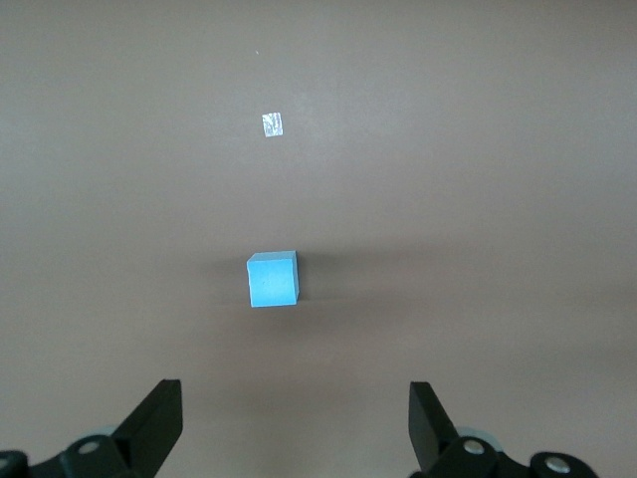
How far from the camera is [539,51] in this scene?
49.6 centimetres

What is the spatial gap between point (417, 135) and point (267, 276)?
10.71 inches

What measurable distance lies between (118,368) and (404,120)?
0.552 metres

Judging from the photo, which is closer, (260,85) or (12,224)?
(260,85)

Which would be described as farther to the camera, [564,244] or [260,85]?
[564,244]

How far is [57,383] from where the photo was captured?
0.586m

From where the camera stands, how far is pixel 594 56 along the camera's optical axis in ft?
1.632

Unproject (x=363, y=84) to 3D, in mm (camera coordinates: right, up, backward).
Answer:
(55, 209, -504)

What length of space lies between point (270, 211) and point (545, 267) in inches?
15.83

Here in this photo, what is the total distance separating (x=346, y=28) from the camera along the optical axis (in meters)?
0.491

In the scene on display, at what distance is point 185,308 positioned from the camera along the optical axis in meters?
0.563

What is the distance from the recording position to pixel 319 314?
0.565 metres

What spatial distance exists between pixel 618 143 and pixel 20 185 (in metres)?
0.821

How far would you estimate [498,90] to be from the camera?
0.505 meters

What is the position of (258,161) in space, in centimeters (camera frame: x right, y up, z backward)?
(-8.6, 11.0, -52.3)

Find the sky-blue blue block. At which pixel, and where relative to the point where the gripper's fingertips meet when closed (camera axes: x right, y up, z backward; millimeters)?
[274,279], offset (-49, 17, -317)

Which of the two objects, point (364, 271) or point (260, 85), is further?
point (364, 271)

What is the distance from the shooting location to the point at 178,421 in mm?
151
